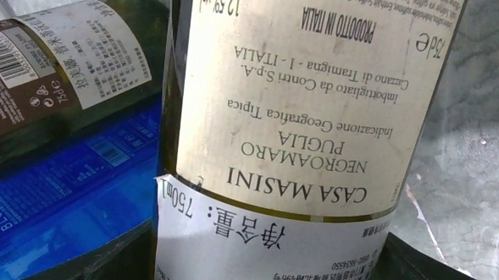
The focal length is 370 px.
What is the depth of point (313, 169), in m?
0.081
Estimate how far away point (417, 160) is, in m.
0.179
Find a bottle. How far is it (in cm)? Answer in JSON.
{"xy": [20, 78], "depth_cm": 17.1}
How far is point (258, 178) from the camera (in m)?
0.081
